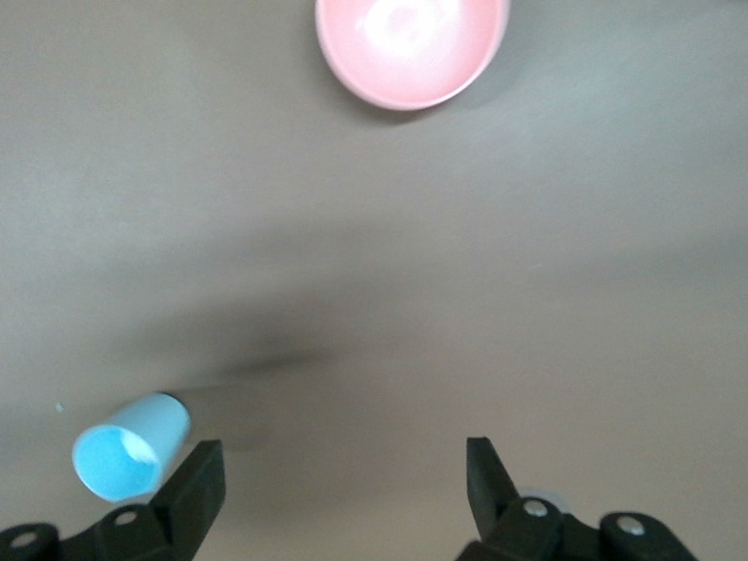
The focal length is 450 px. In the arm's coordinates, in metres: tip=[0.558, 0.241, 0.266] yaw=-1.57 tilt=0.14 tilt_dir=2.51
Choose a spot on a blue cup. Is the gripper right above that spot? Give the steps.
Blue cup: at (123, 456)
Spot straight below the gripper: (387, 279)
Gap right in the picture ≈ -0.252 m
Gap up in the picture ≈ -0.165 m
Picture right, in the arm's axes = (cos(yaw), sin(yaw)) = (cos(-1.57), sin(-1.57)) = (0.001, -1.000)
Picture up, in the arm's axes = (-sin(yaw), cos(yaw)) = (1.000, 0.001)
Move = gap right * picture right + gap up * picture up = -0.252 * (0.001, -1.000) + (-0.165) * (1.000, 0.001) = (-0.165, 0.252) m
Goal = tip + move = (0.558, 0.241) + (-0.165, 0.252) = (0.393, 0.493) m
Distance to move = sqrt((-0.165)^2 + 0.252^2) = 0.301 m
Lined up (within 0.02 m)? 0.301 >= 0.02, so no
